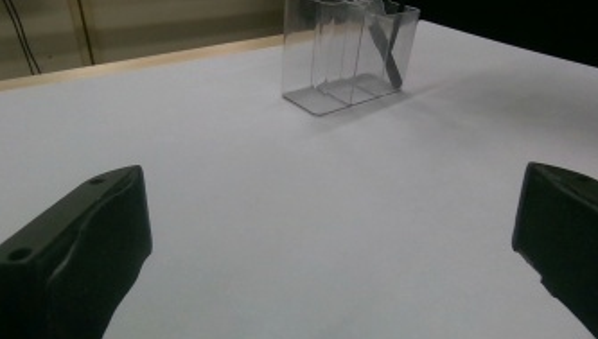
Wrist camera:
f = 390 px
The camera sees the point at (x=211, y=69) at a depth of 0.435 m.
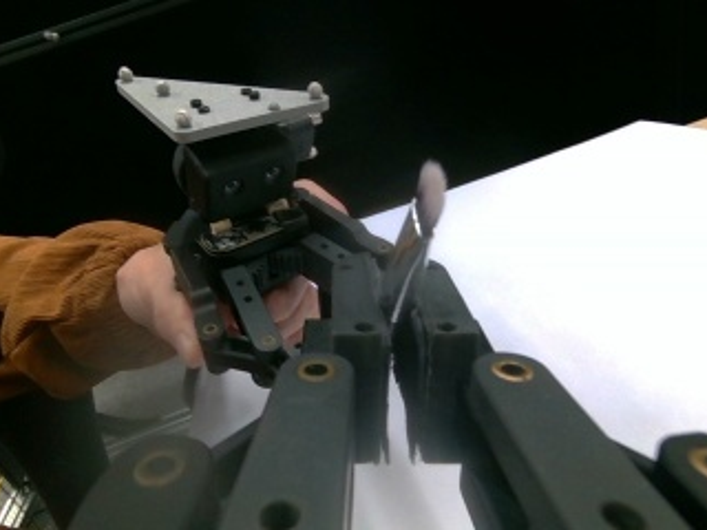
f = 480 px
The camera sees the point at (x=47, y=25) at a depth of 0.678 m.
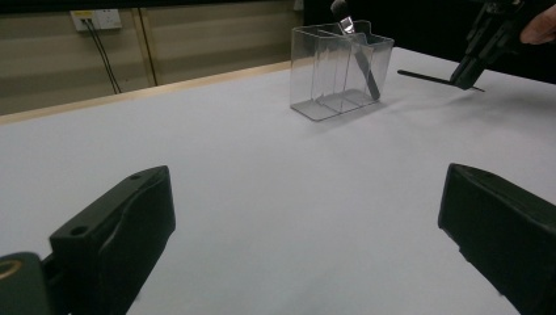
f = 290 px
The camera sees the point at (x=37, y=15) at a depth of 1.047 m.
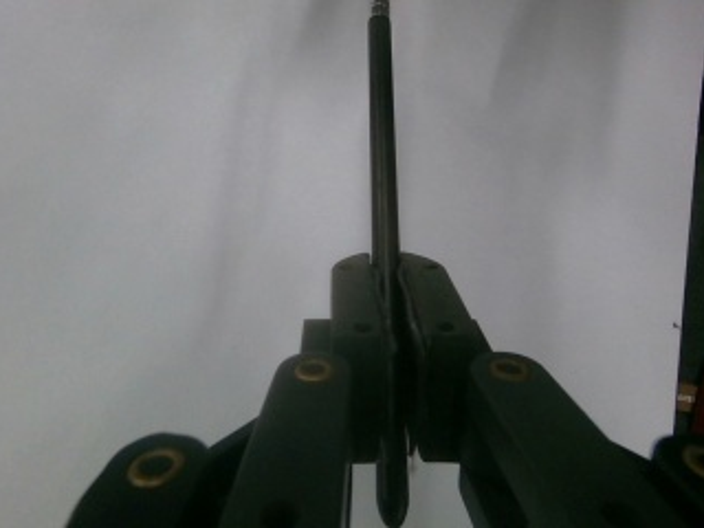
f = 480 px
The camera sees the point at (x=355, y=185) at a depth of 0.171 m.
